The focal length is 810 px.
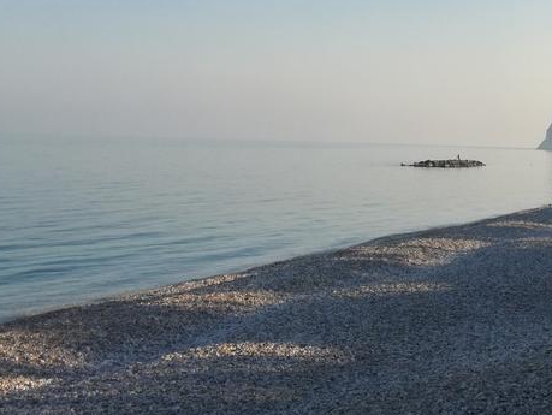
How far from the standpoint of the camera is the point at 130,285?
23.7 m

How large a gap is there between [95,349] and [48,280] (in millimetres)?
10140

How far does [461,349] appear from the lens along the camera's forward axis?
12.5 meters

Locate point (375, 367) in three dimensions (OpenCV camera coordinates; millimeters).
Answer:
(1460, 2274, 11901)

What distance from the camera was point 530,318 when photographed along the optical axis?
1454 centimetres

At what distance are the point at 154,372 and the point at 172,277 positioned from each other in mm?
12373

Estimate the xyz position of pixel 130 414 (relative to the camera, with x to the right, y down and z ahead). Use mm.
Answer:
(-1693, 2461, 10621)

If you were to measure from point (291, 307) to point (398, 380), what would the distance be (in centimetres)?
628

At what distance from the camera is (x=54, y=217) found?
133ft

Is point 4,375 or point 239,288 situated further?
point 239,288

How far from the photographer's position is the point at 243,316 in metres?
16.7

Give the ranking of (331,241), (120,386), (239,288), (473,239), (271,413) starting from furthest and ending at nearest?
(331,241) → (473,239) → (239,288) → (120,386) → (271,413)

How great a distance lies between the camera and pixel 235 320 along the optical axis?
54.0 feet

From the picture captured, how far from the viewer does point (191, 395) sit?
440 inches

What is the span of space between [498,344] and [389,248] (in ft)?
43.2

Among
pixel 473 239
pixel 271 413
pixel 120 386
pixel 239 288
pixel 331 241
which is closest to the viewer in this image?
pixel 271 413

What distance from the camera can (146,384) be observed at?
12.0 meters

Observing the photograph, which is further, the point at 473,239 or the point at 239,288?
the point at 473,239

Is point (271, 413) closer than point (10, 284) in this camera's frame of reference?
Yes

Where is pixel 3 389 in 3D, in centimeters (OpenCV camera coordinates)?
(-370, 246, 1245)

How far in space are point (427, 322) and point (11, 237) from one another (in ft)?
72.3

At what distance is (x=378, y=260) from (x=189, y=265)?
22.8 feet

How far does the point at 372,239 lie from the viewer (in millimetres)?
32239
